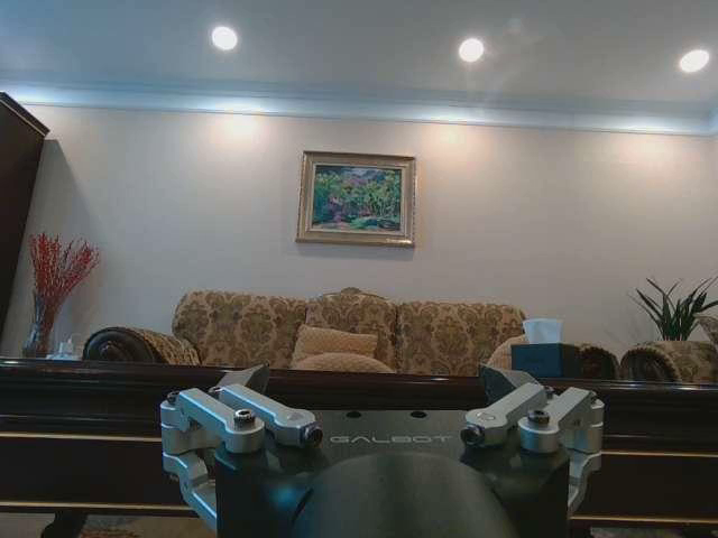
Estimate how far from the lens the tabletop located at column 113, row 387 is. (Unit: feet) Round it.
Answer: 2 ft
Estimate how far from the lens the surface at column 276, row 333 is. (Unit: feet) Round it.
Answer: 8 ft
Estimate how far the surface at column 264, row 34 lies from the tabletop located at column 113, row 387 in the physical scene. (Unit: feet) Round it.
Answer: 9 ft
How far is the surface at column 426, row 83 away from the surface at column 310, row 157 (feet)? Round it.
Answer: 3 ft
what depth is the surface at column 146, row 219 at
(Unit: feet) Round it.
Answer: 9 ft
What is the distance between the camera and the surface at column 264, row 34 (feet)? Round it.
Answer: 9 ft
Distance of the surface at column 95, row 37 from the lens (feet)? Round it.
Answer: 9 ft
So how far away from us is the surface at column 426, row 83 in this picture (feet)? Round it.
Answer: 10 ft
